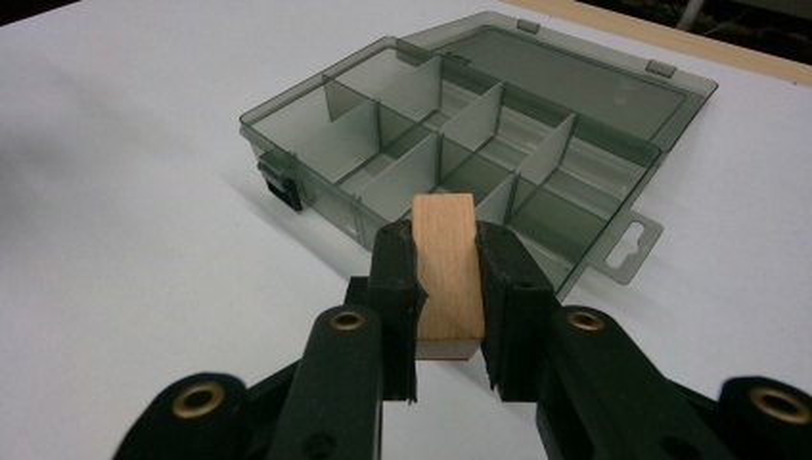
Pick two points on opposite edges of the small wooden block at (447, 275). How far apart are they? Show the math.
Actual span ≈ 3.5 cm
Edge pixels: (445, 193), (450, 360)
Span in pixels = sqrt((450 - 445)^2 + (360 - 193)^2) = 167 px
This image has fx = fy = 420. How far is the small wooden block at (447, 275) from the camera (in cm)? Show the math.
Depth = focal length * actual span / span in pixels = 420 * 3.5 / 167 = 8.8 cm
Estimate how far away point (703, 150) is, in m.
0.27
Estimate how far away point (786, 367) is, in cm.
18.3
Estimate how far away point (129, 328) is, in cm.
20.2
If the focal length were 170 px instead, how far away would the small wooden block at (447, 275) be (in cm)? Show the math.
Depth = focal length * actual span / span in pixels = 170 * 3.5 / 167 = 3.6 cm
